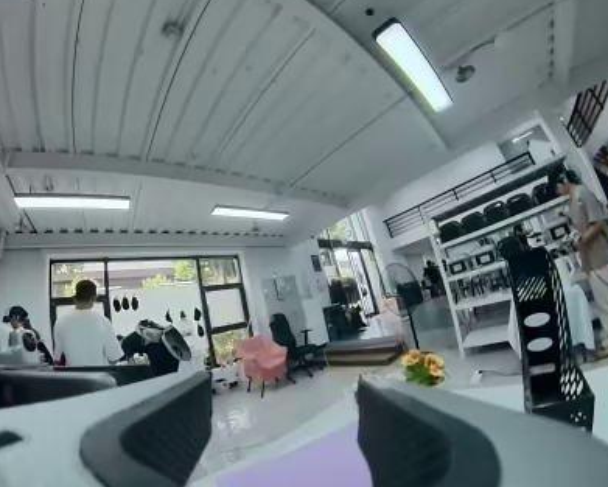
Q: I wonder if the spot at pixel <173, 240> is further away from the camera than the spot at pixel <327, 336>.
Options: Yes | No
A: No
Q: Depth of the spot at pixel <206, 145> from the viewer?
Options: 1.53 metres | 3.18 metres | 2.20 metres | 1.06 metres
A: 2.20 metres
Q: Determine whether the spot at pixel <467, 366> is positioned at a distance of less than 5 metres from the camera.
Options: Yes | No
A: Yes
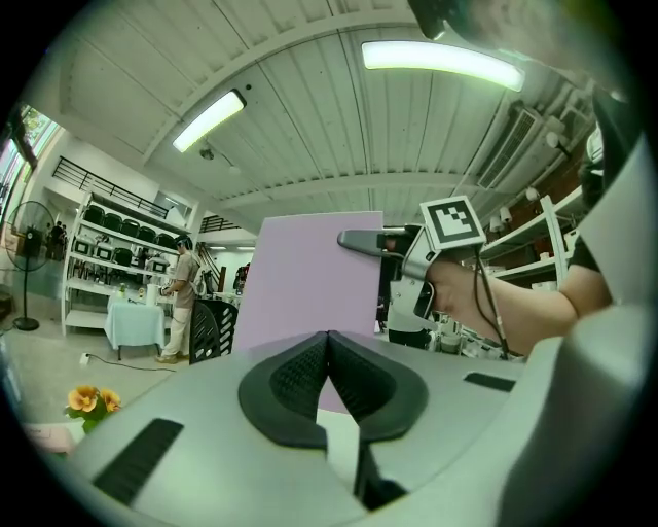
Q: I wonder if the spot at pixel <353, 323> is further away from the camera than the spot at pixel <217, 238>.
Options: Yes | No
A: No
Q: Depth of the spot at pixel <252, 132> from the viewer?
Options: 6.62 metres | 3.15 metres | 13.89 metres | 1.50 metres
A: 1.50 metres
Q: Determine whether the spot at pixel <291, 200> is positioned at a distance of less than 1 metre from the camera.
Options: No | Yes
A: No
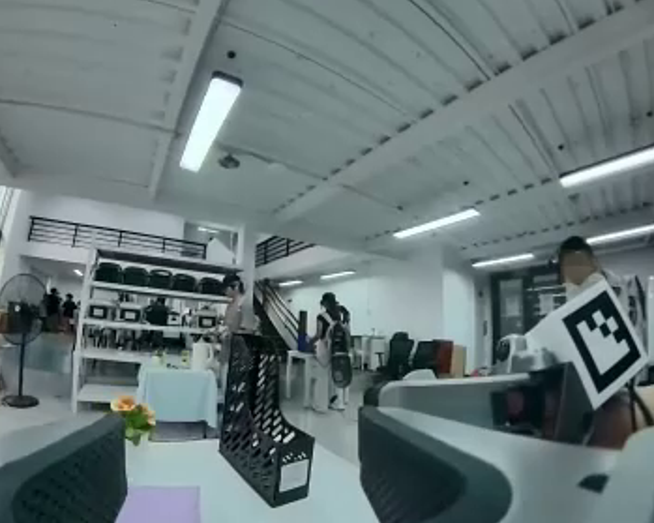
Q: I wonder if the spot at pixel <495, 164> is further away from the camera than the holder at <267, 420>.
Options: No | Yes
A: Yes
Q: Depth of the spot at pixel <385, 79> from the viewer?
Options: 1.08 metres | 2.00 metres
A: 2.00 metres
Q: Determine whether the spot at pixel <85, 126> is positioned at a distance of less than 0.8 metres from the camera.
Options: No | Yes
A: No
